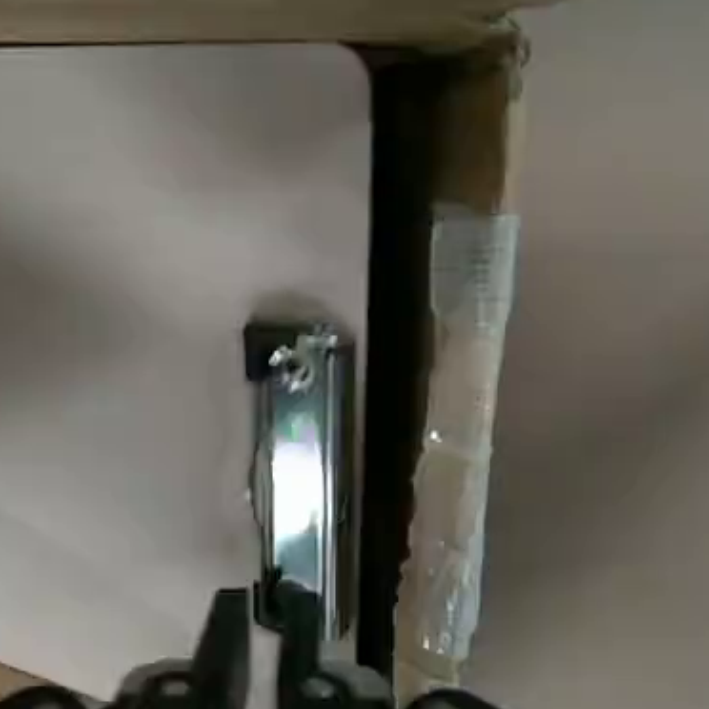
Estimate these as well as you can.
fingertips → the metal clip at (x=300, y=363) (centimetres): 6.4
